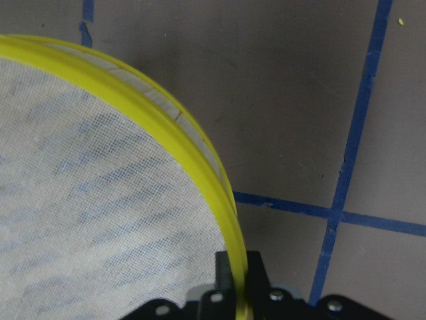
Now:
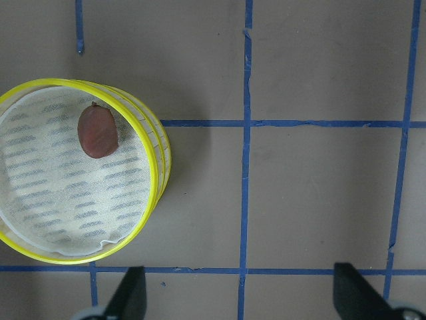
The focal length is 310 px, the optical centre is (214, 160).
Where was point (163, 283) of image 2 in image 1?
out of view
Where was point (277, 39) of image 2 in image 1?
[131, 43]
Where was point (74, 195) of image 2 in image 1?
out of view
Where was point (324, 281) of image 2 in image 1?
out of view
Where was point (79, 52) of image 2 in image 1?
out of view
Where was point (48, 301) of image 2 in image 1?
out of view
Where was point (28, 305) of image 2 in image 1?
out of view
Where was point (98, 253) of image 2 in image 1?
out of view
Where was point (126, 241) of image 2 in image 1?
out of view
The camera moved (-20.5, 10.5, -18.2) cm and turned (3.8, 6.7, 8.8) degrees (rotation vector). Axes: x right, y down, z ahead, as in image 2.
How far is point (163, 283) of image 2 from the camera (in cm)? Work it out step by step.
Same point in image 1: out of view, so can't triangulate
Depth by eye ≈ 51.0 cm
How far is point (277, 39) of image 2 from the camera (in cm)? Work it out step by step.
Same point in image 1: (131, 43)
Lens distortion: small
Without the rotation = (131, 43) rotated by (-3.8, -6.7, -8.8) degrees = (77, 79)
Shift in x = 77 - 277 = -200 px
Pixels from centre = 77 - 214 = -137 px
Depth = (focal length * move right - pixels from centre * move ahead) / shift = (310 * (-20.5) - (-137) * (-18.2)) / (-200) = (-6355 - 2493.4) / (-200) = -8848.4 / (-200) = 44.2 cm
